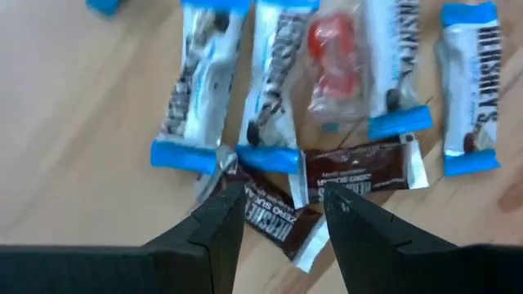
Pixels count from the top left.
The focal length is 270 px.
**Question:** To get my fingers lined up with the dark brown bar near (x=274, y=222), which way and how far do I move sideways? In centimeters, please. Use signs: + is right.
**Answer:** -0.5

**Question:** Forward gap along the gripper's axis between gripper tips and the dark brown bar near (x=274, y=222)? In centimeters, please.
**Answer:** 1.9

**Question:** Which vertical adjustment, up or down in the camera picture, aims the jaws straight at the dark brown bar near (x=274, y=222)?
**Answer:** down

